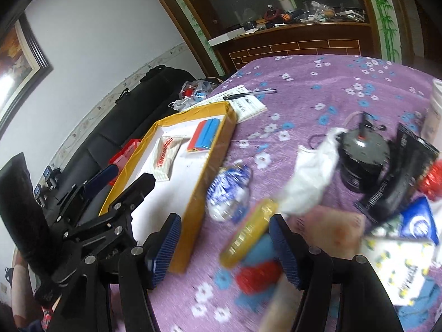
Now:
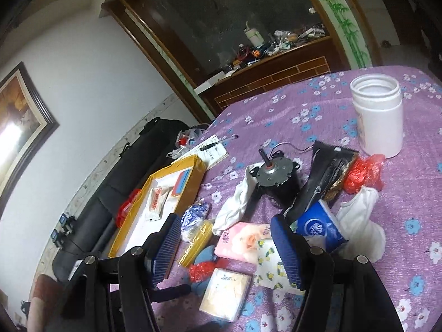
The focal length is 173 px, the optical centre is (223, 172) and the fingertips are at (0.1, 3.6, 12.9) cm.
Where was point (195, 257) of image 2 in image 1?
[248, 252]
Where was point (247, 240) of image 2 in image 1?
[333, 233]
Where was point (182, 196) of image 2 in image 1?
[211, 152]
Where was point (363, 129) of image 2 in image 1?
[436, 129]
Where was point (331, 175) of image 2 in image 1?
[421, 168]
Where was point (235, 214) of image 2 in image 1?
[316, 194]
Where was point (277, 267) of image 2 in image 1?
[390, 276]
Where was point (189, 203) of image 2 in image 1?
[218, 164]
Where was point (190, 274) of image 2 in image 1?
[238, 276]
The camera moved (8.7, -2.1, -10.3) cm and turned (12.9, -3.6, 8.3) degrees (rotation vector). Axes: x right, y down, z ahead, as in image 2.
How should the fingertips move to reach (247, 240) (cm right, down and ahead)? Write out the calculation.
Same point in image 1: (333, 233)
Lens distortion: too large to triangulate
Depth ~ 21.0 cm
Right of the camera ~ 3.0 cm
Down from the camera ~ 8.8 cm
Offset = (right, down, depth) - fingertips = (3.0, 8.8, 21.0) - (0.1, 3.6, 12.9) = (2.9, 5.2, 8.1) cm
Would the fingertips close on that exact spot? no
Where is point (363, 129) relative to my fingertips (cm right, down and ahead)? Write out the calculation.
Same point in image 1: (436, 129)
Lens distortion: too large to triangulate
Depth ~ 18.4 cm
Right of the camera ~ 20.3 cm
Down from the camera ~ -6.2 cm
Offset = (right, down, depth) - fingertips = (20.3, -6.2, 18.4) - (0.1, 3.6, 12.9) = (20.2, -9.8, 5.5) cm
Would the fingertips close on that exact spot? no
